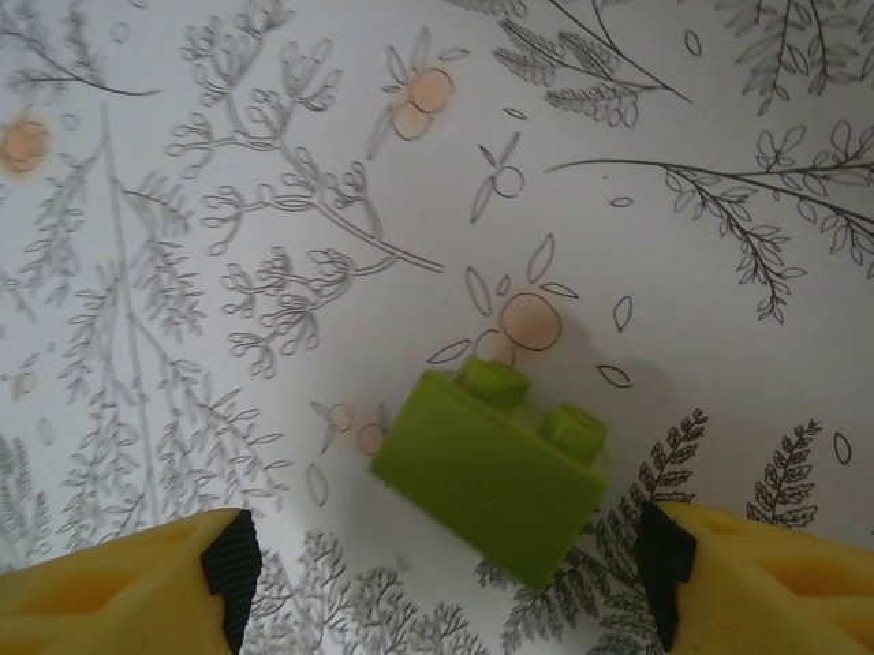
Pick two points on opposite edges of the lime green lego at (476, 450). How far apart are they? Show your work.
True size ≈ 3.1 cm
Edges: (403, 406), (589, 519)
Size in the image = √((589 − 403)² + (519 − 406)²) = 218 px
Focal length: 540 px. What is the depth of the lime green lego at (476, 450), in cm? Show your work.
Distance from the camera = focal length × true size ÷ size in the image = 540 × 3.1 ÷ 218 = 7.7 cm
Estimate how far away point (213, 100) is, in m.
0.14
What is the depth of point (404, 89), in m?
0.12
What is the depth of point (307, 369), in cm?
12.5
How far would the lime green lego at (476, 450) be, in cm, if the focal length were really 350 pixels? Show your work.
Distance from the camera = focal length × true size ÷ size in the image = 350 × 3.1 ÷ 218 = 5.0 cm
